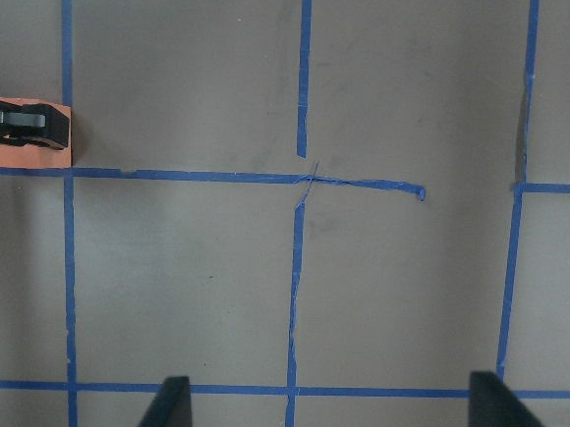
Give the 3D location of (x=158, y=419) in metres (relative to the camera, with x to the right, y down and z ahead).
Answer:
(-0.033, 0.054, 0.118)

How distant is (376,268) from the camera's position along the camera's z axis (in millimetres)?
499

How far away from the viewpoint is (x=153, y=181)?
48.5 cm

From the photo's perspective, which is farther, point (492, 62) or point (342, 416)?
point (342, 416)

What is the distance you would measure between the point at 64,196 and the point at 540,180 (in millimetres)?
510

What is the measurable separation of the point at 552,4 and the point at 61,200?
1.816 ft

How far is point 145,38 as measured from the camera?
18.48 inches

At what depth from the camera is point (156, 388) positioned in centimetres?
51.0

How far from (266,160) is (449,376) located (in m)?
0.319

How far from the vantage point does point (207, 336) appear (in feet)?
1.654

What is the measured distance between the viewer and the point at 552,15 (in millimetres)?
471

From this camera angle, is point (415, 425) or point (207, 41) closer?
point (207, 41)

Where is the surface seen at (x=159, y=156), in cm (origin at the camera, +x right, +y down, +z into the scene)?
(-13.2, -6.0, 48.2)

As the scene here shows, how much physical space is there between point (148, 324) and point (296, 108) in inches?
11.17

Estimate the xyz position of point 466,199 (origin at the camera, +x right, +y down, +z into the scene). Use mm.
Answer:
(197, -15, 492)

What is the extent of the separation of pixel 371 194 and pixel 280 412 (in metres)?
0.267

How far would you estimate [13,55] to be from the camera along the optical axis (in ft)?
1.540

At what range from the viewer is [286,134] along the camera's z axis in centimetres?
48.2

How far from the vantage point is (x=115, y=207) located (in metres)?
0.487

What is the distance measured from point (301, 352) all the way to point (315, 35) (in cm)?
34.1
